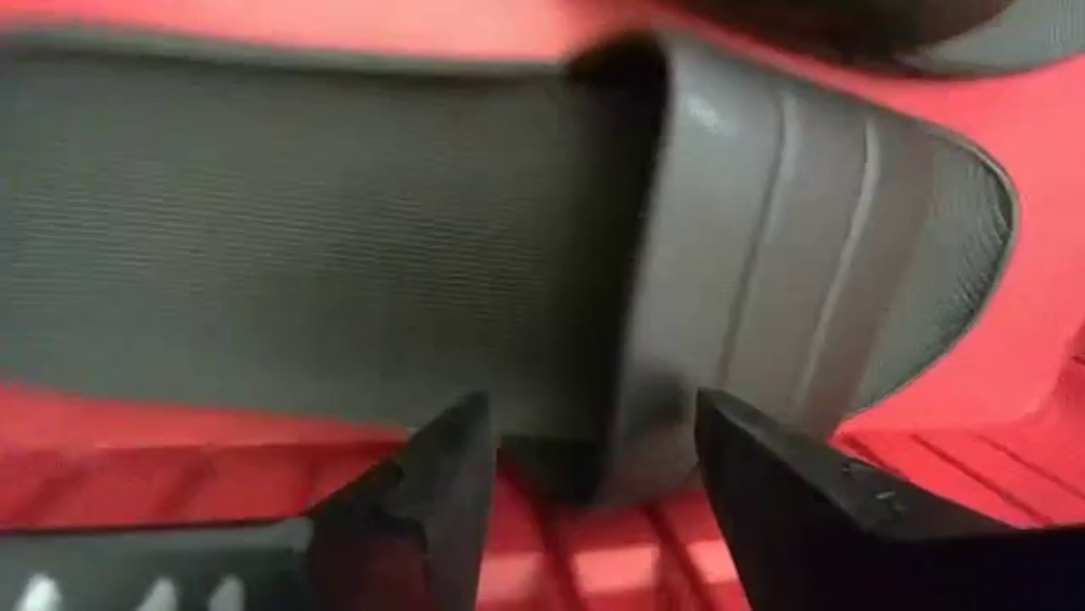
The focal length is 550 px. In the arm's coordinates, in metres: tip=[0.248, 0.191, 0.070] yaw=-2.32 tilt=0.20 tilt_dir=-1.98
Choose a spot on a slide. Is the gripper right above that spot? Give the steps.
Slide: at (507, 255)
Going straight down, the gripper lands at: (561, 348)
Offset right in the image ≈ -0.013 m
Offset up in the image ≈ 0.025 m
Image right, in the arm's axes = (cos(yaw), sin(yaw)) = (cos(-2.32), sin(-2.32)) = (-0.681, -0.732)
Image up, in the arm's axes = (-sin(yaw), cos(yaw)) = (0.732, -0.681)
Move = offset right × image right + offset up × image up = -0.013 × (-0.681, -0.732) + 0.025 × (0.732, -0.681) = (0.027, -0.008) m
Goal = tip + move = (0.248, 0.191) + (0.027, -0.008) = (0.275, 0.183) m
Length of the move = √(0.027² + (-0.008)²) = 0.028 m
Lined up (within 0.02 m)? 0.028 ≥ 0.02, so no
